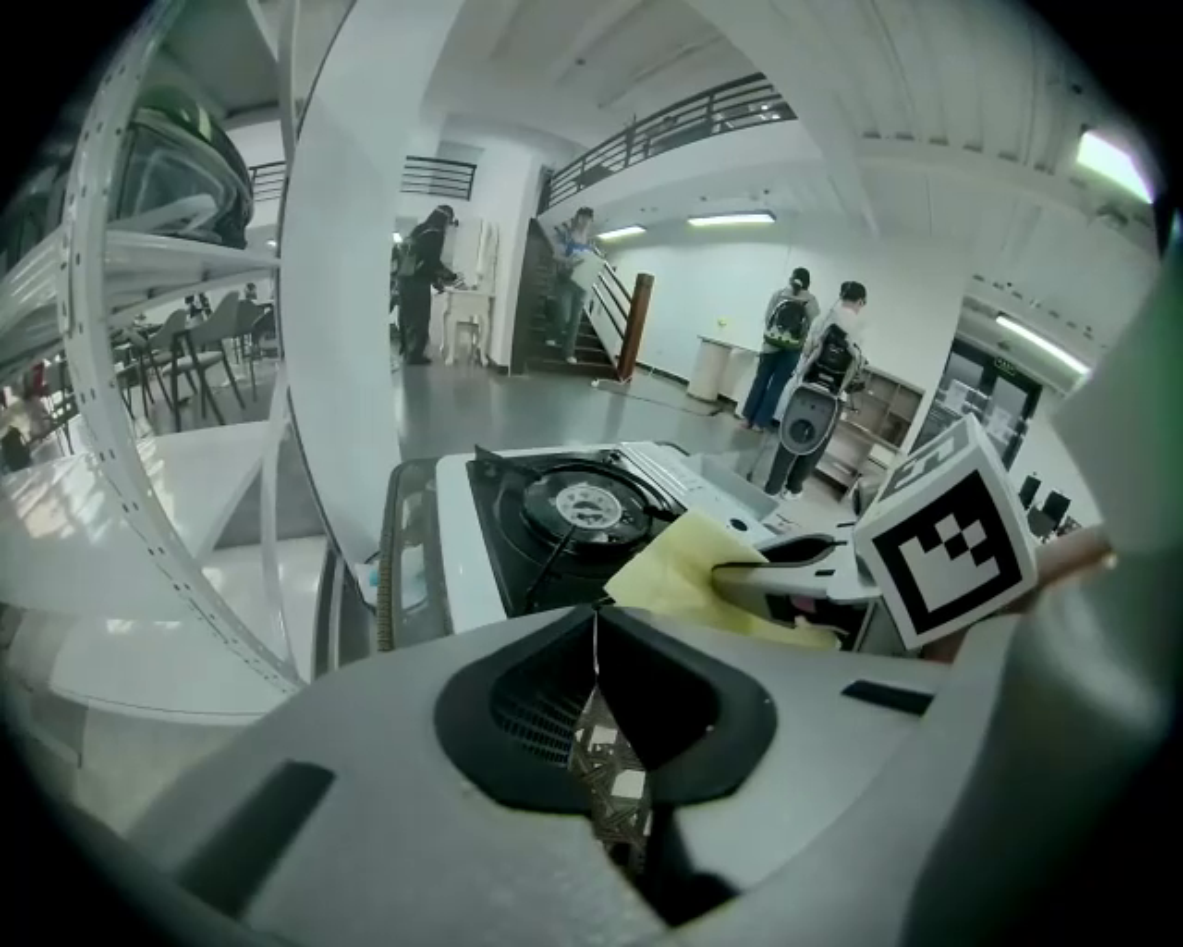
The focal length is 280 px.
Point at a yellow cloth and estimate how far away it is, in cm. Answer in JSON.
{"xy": [668, 578], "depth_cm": 19.6}
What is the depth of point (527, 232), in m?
1.980
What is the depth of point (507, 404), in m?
2.130
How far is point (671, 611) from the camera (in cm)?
18.2
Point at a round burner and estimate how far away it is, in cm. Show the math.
Position in the image: (588, 507)
Endpoints: (555, 505), (620, 505)
Span in pixels = 620 - 555 = 65 px
Real span ~ 6.8 cm
Distance from the camera = focal length * real span / span in pixels = 280 * 6.8 / 65 = 29.3 cm
